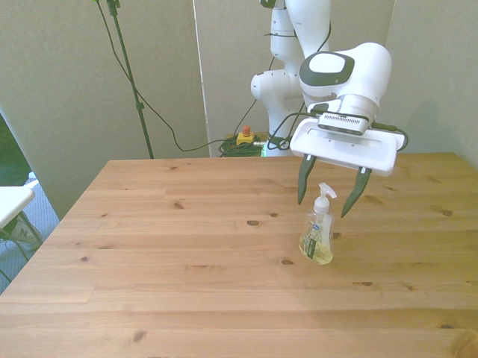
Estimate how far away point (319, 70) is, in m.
0.578
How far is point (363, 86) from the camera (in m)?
0.555
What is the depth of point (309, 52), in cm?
73.2
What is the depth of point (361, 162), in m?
0.534
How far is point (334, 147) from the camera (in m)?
0.564
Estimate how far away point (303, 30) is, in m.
0.710
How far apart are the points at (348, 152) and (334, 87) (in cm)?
13.6
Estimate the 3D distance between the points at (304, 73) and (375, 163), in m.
0.229
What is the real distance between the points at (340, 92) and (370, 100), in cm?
6.0
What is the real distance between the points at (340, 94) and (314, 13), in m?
0.238
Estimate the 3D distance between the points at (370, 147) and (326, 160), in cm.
8.8
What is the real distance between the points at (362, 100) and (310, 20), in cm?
27.5
